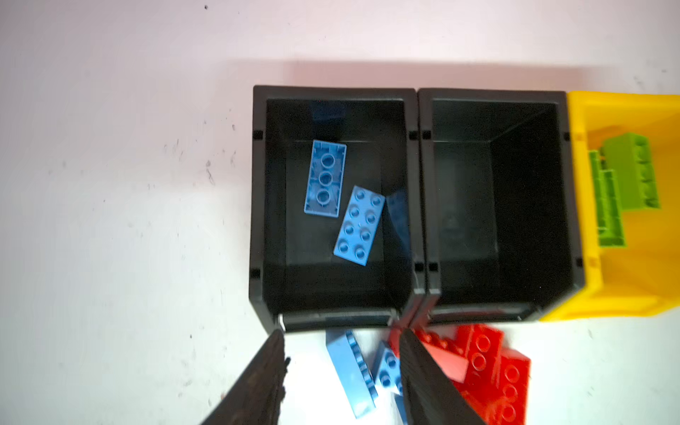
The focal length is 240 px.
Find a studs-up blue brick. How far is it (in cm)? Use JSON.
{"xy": [352, 245], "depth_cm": 22.3}
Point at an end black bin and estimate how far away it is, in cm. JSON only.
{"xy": [310, 289], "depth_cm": 23.5}
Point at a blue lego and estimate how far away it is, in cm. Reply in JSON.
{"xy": [386, 369], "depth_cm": 21.7}
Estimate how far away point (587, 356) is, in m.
0.25
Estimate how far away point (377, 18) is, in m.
0.27
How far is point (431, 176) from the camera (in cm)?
17.7
